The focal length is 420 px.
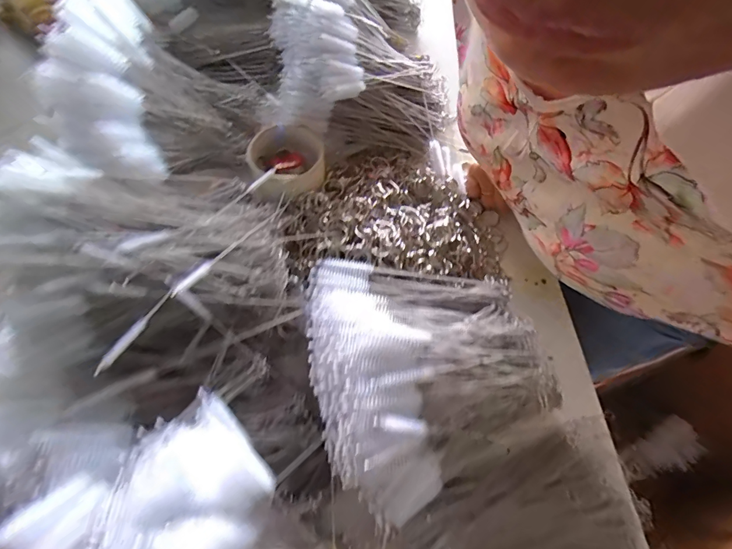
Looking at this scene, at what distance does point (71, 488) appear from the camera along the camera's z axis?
10.41 inches

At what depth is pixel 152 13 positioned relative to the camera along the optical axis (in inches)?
23.16

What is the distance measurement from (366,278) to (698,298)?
26.3cm

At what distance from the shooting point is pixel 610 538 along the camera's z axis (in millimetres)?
358

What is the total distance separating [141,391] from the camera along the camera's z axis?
0.33m

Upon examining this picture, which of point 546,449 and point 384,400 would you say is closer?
point 384,400

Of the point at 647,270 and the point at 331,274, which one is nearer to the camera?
the point at 647,270

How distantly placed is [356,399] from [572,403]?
0.27 metres

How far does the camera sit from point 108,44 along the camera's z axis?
0.41 meters

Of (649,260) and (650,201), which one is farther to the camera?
(649,260)

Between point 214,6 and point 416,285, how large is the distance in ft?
1.78

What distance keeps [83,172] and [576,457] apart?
19.69 inches

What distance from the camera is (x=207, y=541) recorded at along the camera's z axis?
0.22 meters

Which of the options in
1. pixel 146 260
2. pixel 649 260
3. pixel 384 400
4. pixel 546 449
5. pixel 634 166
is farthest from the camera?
pixel 546 449

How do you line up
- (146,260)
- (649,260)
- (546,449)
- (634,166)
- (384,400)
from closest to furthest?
(634,166), (649,260), (384,400), (146,260), (546,449)

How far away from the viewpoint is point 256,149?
0.48 metres

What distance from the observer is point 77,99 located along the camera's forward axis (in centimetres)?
38.8

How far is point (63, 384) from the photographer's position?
1.002 feet

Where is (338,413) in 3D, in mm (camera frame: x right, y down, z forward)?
(-20, 100, 302)

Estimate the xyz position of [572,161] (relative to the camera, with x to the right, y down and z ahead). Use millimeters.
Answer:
(116, -64, 237)

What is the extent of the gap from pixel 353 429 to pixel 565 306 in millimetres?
321

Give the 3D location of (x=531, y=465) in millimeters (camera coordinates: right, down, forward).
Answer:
(155, 178, 391)

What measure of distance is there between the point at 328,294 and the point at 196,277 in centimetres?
11.0
